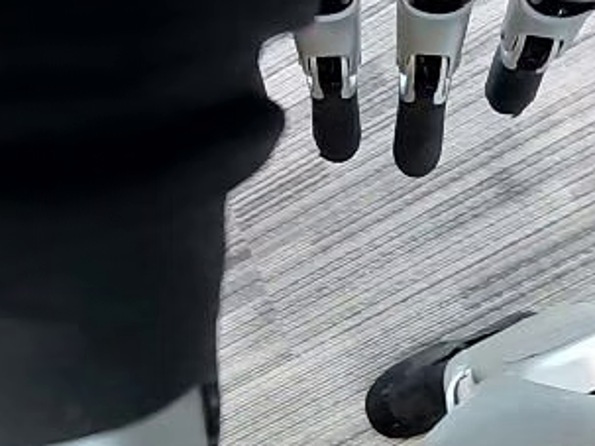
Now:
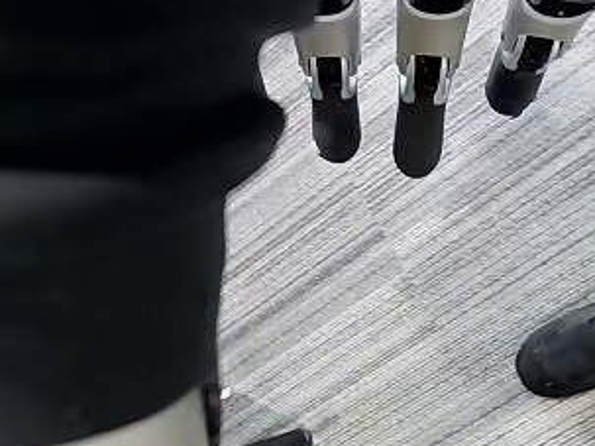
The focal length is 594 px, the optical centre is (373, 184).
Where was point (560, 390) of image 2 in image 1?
[405, 430]
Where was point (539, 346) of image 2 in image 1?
[387, 386]
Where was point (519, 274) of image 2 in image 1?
[379, 308]
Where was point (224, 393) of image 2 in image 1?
hidden
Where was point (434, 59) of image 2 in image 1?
on the gripper
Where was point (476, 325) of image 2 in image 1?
[333, 356]
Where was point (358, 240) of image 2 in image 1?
hidden
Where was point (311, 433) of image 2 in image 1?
out of view
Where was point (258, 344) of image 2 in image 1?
hidden
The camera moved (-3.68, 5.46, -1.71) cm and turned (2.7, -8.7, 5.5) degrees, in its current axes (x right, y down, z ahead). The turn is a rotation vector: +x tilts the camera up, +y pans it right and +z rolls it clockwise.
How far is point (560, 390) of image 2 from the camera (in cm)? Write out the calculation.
Same point in image 1: (405, 430)
Lens distortion: small
Corrected for the turn = (405, 430) rotated by (-2.7, 8.7, -5.5) degrees = (525, 461)
Shift in y = 461 - 390 = 71 px
Pixels from centre = 461 - 184 = 277 px
Depth = (focal length × move down - pixels from centre × move ahead) / shift = (594 × 5.46 - 277 × (-1.71)) / 71 = (3243.24 - (-473.67)) / 71 = 3716.91 / 71 = 52.4 cm
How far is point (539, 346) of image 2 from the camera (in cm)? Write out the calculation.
Same point in image 1: (387, 386)
Lens distortion: small
Corrected for the turn = (387, 386) rotated by (-2.7, 8.7, -5.5) degrees = (501, 415)
Shift in y = 415 - 346 = 69 px
Pixels from centre = 415 - 184 = 231 px
Depth = (focal length × move down - pixels from centre × move ahead) / shift = (594 × 5.46 - 231 × (-1.71)) / 69 = (3243.24 - (-395.01)) / 69 = 3638.25 / 69 = 52.7 cm
